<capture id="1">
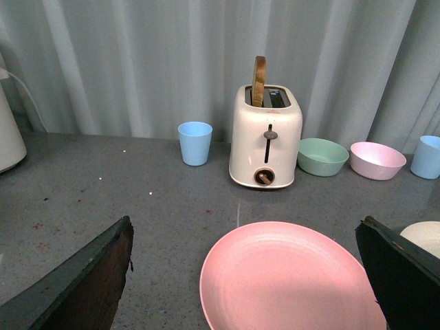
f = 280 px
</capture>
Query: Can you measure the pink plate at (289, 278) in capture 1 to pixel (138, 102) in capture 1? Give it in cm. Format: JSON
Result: {"answer_cm": 54.1}
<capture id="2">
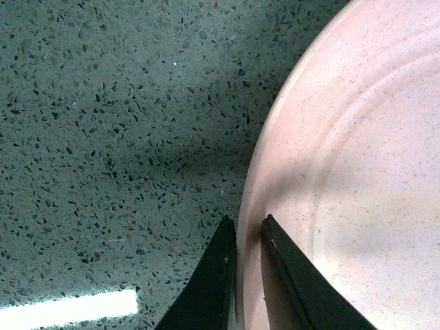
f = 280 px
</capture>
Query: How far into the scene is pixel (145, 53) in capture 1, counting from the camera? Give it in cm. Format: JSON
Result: {"answer_cm": 65.1}
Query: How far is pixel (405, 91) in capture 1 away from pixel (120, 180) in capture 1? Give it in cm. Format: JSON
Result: {"answer_cm": 69.0}
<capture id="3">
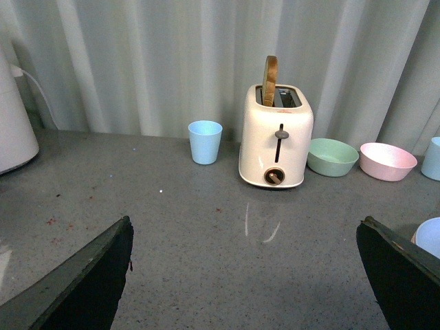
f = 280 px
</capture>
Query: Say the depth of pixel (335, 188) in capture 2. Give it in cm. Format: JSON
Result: {"answer_cm": 11.5}
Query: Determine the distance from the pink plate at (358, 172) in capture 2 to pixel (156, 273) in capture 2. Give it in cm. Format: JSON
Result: {"answer_cm": 9.4}
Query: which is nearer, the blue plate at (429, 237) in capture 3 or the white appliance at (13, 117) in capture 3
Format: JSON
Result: {"answer": "blue plate"}
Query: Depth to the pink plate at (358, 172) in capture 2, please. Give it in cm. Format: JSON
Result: {"answer_cm": 11.5}
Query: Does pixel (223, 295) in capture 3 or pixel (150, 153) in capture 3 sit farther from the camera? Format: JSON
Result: {"answer": "pixel (150, 153) in capture 3"}
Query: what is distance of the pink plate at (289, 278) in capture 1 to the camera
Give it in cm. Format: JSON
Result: {"answer_cm": 38.9}
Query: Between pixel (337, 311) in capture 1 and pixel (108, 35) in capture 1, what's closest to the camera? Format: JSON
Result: {"answer": "pixel (337, 311) in capture 1"}
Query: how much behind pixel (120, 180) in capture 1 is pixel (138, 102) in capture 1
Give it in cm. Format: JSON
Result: {"answer_cm": 10.7}
